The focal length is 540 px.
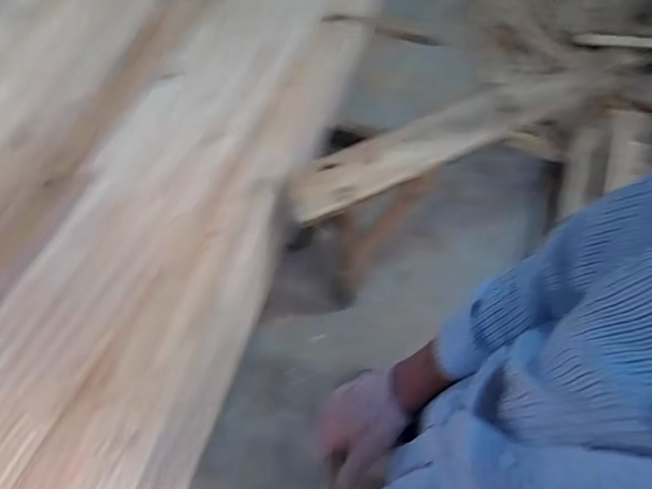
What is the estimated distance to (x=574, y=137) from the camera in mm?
1615

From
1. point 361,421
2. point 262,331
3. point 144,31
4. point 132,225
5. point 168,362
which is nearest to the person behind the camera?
point 361,421

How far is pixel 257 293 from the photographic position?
134.5 cm

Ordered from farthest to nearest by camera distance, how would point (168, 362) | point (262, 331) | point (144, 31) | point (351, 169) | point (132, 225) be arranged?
1. point (144, 31)
2. point (262, 331)
3. point (351, 169)
4. point (168, 362)
5. point (132, 225)

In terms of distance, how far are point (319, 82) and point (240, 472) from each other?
3.654 ft

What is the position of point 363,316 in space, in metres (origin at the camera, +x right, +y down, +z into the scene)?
(0.116, 0.220, 1.657)

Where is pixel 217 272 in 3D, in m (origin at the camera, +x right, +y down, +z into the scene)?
(-0.252, 0.065, 1.257)

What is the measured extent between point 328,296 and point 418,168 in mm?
500

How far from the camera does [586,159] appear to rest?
1.708 metres

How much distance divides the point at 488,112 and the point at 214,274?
83.5cm

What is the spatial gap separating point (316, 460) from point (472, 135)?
0.950m

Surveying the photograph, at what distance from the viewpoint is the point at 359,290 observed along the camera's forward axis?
1640mm

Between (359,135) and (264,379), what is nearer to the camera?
(264,379)

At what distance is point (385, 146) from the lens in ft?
4.560

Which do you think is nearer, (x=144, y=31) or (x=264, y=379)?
(x=264, y=379)

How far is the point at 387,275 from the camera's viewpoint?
5.464ft

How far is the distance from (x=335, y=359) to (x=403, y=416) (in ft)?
3.242

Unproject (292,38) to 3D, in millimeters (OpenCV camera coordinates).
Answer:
(-86, -536, 1413)

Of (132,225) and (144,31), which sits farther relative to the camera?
(144,31)

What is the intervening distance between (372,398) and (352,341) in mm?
1006

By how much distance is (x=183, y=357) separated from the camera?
1.231m

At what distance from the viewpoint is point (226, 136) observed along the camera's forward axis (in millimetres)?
1243

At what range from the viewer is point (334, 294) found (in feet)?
5.400
